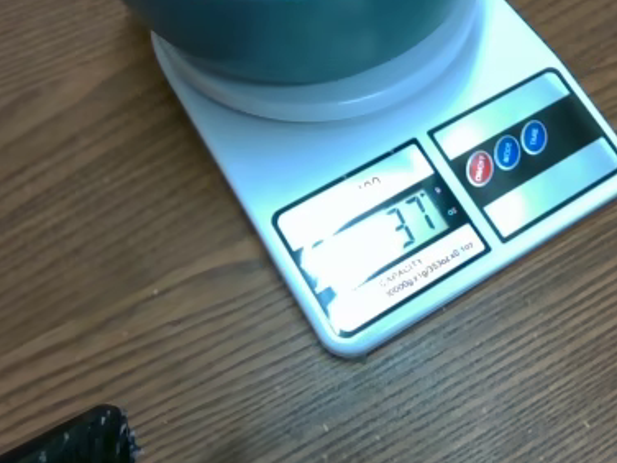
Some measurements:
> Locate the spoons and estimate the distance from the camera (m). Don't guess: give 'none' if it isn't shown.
none
> Tell me how far into the scene the point at <529, 104> sits, measured from the camera.
0.217 m.
> Give me the direct distance from the bowl located at <291, 18> to the point at <448, 210>. Don't guess: give 'none' if it isn't shown.
0.094 m.
